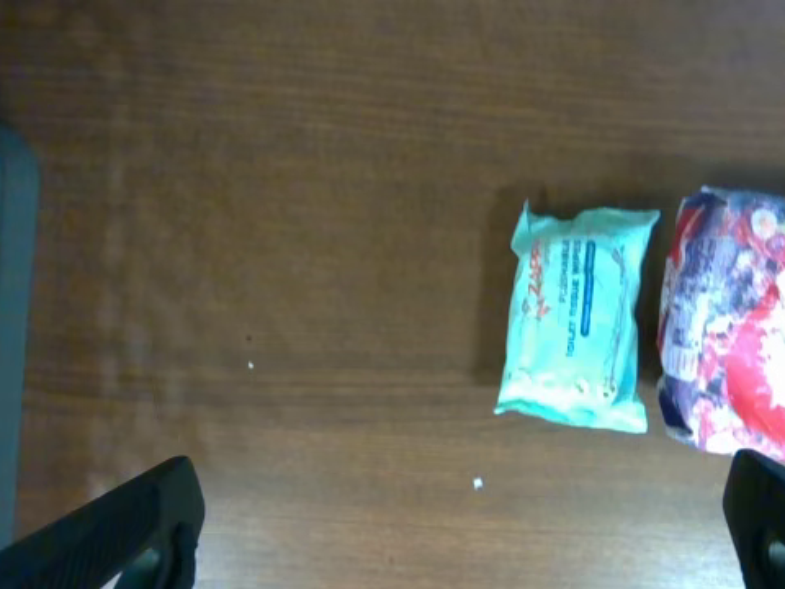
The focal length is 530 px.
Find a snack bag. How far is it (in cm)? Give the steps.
Position in the image: (569, 375)
Endpoints: (571, 423), (584, 211)
Size in pixels = √((584 − 571)² + (423 − 211)²) = 212 px
Physical size ≈ 11.8 cm
Distance from the camera = focal length × physical size ÷ size in pixels = 530 × 11.8 ÷ 212 = 29.5 cm
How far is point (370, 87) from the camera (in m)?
0.315
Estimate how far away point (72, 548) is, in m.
0.065
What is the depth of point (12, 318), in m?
0.304
